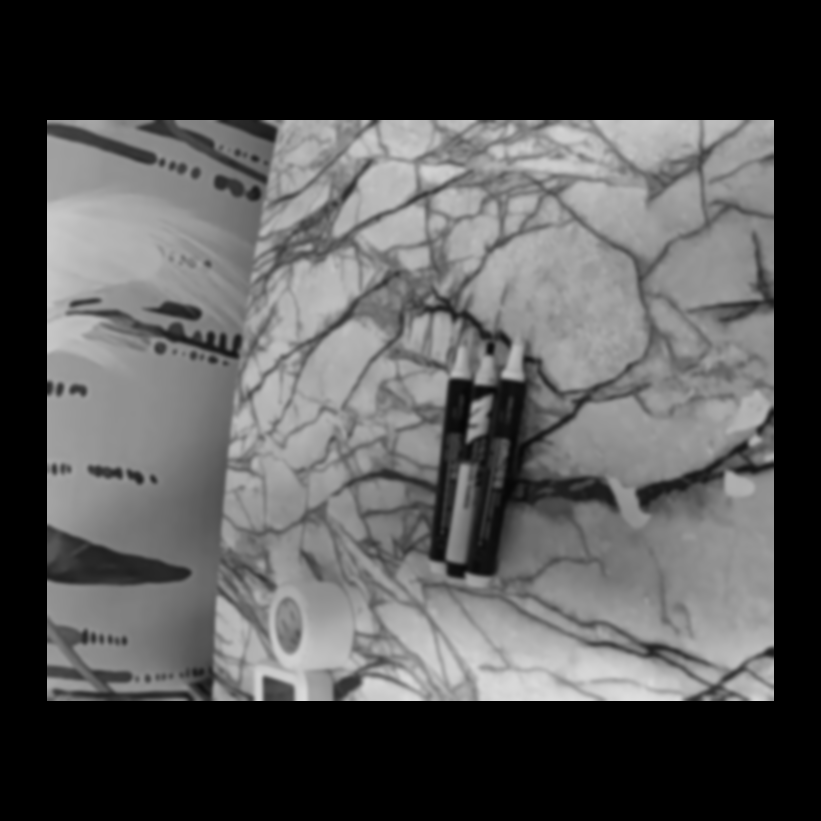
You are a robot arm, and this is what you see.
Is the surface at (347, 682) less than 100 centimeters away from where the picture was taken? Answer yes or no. yes
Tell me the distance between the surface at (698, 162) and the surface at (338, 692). Just about 41.8 centimeters.
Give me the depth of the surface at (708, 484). Around 26.9 centimeters.
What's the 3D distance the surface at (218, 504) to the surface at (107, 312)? Somewhere around 25.0 centimeters.
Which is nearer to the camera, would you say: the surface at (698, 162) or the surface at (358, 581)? That would be the surface at (698, 162).
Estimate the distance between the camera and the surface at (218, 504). Roughly 76.3 centimeters from the viewpoint.
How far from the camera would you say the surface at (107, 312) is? Somewhere near 69.4 centimeters.
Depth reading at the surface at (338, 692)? About 47.1 centimeters from the camera.
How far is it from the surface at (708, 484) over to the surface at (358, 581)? Around 27.1 centimeters.
